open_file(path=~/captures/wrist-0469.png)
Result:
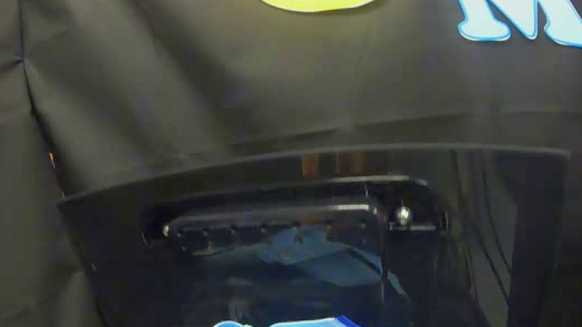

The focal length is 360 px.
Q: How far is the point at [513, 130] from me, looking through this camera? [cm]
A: 66.8
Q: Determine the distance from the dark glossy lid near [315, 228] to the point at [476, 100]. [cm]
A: 62.4
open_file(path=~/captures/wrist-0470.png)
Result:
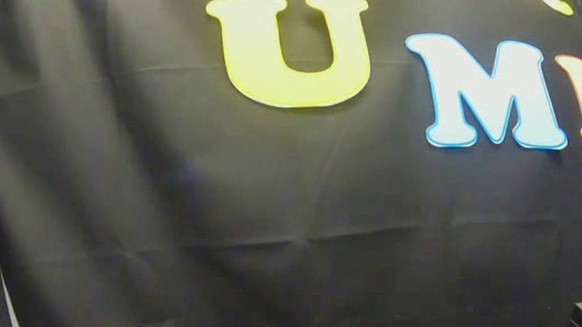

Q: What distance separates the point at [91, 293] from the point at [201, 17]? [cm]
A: 67.3
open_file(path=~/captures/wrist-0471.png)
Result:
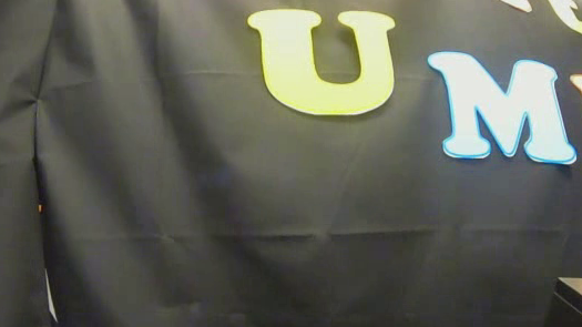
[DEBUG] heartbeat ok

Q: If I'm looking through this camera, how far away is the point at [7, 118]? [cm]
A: 55.7
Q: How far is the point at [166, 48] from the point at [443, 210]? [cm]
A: 72.4
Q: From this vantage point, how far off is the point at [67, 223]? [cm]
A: 61.3
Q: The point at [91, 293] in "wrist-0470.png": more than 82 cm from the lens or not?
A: No
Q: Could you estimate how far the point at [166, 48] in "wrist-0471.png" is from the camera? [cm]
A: 75.1
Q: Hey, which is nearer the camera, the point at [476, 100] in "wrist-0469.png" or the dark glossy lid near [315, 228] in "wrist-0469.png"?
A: dark glossy lid near [315, 228] in "wrist-0469.png"
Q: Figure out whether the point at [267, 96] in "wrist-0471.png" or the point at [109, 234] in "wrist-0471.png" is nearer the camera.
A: point at [109, 234] in "wrist-0471.png"
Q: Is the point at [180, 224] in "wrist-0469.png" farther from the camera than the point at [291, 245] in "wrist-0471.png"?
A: No
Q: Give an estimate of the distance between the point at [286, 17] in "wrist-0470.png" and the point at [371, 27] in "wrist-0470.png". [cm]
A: 18.1
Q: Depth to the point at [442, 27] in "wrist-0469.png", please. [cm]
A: 66.0
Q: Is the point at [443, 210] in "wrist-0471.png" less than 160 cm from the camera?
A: Yes
